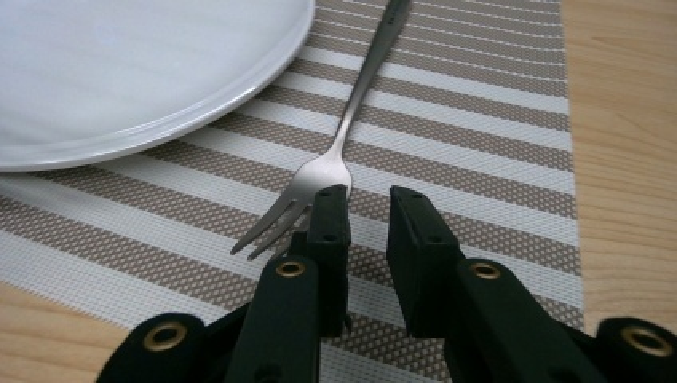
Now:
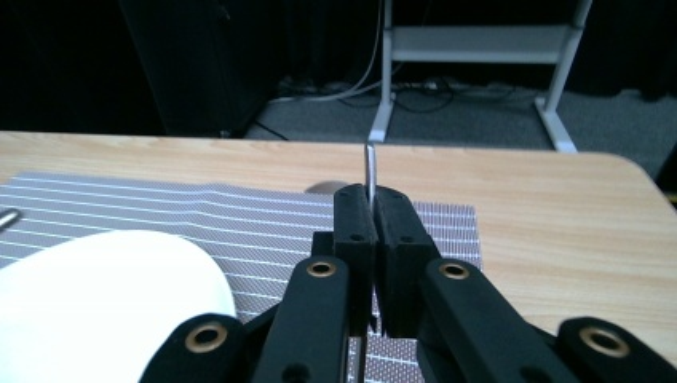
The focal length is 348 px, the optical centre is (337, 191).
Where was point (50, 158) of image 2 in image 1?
out of view
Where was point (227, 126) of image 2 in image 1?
out of view
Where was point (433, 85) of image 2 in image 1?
out of view
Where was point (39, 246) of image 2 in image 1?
out of view
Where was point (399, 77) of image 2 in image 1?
out of view
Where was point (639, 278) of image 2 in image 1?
out of view
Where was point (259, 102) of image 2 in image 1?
out of view
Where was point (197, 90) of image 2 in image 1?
out of view
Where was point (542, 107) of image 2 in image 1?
out of view
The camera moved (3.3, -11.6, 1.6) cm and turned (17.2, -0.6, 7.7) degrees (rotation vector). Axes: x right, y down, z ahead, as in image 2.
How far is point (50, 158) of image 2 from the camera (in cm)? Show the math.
Match in image 1: out of view, so can't triangulate
Depth ≈ 37.8 cm
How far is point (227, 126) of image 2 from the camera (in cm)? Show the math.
Match in image 1: out of view, so can't triangulate
Depth ≈ 151.4 cm
